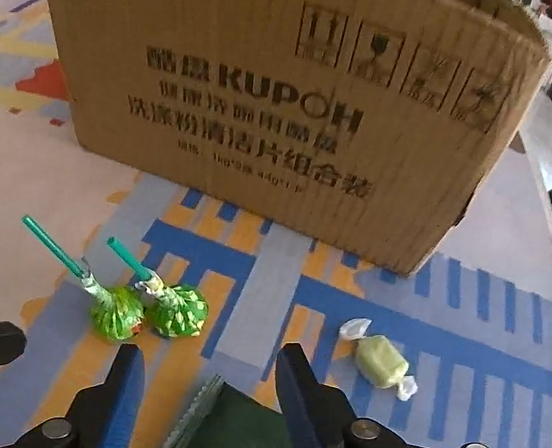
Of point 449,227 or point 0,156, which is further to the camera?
point 0,156

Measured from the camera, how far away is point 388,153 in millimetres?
164

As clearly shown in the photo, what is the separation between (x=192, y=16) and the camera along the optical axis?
146mm

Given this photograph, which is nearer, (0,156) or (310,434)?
(310,434)

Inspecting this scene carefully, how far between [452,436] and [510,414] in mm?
45

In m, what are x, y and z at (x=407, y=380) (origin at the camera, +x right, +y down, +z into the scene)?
(0.067, 0.075, 0.176)

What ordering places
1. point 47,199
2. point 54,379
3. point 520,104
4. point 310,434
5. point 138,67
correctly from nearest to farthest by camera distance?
1. point 310,434
2. point 520,104
3. point 54,379
4. point 138,67
5. point 47,199

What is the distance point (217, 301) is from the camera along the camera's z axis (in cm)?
19.3

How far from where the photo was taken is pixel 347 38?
0.436ft

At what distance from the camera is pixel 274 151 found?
0.188 metres

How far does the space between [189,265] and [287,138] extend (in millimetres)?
83

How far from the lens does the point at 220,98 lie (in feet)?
0.575

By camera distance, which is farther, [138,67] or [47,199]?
[47,199]

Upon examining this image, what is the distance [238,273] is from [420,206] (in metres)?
0.098

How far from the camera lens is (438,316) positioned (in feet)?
0.687

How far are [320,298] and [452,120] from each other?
4.40 inches

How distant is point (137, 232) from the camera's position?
0.693ft

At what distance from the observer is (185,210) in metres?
0.226

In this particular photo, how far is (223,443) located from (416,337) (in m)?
0.116

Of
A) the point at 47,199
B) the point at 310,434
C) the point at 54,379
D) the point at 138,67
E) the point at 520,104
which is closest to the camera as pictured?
the point at 310,434

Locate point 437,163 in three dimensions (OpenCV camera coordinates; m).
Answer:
(0.069, -0.026, 0.157)

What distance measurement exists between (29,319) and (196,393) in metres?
0.092

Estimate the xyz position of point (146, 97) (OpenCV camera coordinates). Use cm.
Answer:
(-6.5, -6.7, 19.0)
